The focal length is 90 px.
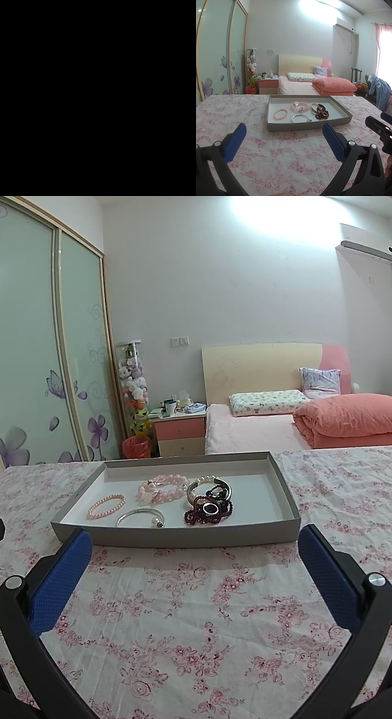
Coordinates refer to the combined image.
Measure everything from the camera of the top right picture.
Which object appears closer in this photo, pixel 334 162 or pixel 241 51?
pixel 334 162

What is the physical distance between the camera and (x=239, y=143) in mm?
75

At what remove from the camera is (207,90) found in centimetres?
71.5

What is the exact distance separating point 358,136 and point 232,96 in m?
0.644

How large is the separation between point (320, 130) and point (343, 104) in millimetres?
270

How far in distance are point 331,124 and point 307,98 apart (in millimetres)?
204

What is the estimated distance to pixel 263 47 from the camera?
1.939 m

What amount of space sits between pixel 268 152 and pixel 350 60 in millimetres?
3378

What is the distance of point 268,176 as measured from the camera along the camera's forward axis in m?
0.134

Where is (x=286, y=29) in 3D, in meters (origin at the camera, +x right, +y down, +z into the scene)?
(-0.144, -1.726, 1.858)

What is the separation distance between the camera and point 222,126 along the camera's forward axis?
238 mm

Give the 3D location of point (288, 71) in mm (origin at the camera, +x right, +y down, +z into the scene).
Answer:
(-119, -663, 2245)

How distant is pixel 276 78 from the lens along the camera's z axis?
2.054 metres

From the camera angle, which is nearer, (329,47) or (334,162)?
(334,162)

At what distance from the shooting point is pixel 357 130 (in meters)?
0.281

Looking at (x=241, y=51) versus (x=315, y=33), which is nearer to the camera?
(x=241, y=51)

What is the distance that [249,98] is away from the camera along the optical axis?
45.6 centimetres
